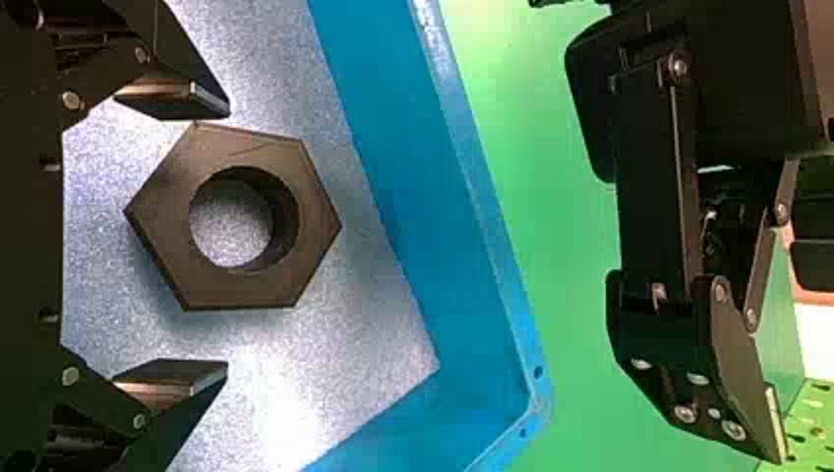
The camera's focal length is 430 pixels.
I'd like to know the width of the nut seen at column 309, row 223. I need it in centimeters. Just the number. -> 8.5
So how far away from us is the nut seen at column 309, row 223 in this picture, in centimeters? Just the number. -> 22.0
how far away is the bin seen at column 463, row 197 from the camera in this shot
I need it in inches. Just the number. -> 9.2
